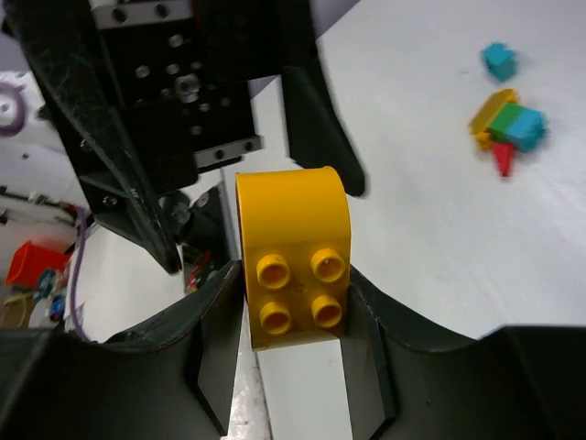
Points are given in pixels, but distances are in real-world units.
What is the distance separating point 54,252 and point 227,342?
3159mm

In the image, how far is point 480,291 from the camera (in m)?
0.35

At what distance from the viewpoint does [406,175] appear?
0.45m

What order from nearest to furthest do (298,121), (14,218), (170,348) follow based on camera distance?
(170,348) → (298,121) → (14,218)

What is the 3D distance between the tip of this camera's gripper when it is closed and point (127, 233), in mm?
80

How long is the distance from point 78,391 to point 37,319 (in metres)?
2.79

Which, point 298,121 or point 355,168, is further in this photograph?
point 298,121

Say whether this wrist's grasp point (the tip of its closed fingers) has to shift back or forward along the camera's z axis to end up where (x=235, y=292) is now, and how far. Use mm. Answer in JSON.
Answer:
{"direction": "back", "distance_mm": 19}

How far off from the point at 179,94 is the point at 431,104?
372 millimetres

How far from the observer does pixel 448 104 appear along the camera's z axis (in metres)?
0.45

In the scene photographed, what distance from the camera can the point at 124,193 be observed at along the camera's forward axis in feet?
0.51

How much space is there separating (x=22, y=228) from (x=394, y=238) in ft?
10.15

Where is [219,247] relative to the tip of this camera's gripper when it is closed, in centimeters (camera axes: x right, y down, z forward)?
(-12.1, 2.9, 46.8)

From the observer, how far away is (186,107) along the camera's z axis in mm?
199

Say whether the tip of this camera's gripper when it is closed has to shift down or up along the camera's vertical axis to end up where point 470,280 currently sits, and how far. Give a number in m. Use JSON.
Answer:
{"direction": "down", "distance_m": 0.042}

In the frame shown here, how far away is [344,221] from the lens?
0.335 ft

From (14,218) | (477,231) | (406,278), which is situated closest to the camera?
(477,231)

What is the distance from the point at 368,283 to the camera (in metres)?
0.12

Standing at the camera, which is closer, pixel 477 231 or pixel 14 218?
pixel 477 231

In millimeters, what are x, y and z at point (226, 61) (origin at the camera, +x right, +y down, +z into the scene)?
(-34, -84, 193)

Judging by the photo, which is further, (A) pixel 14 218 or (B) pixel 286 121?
(A) pixel 14 218

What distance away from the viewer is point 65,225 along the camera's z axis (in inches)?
110.16

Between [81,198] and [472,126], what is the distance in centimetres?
48.8

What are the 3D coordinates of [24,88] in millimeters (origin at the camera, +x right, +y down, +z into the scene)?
(-228, -112, 306)

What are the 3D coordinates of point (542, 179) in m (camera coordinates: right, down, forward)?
(0.250, -0.039, 0.353)

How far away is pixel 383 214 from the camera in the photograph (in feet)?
1.48

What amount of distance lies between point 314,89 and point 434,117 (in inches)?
12.71
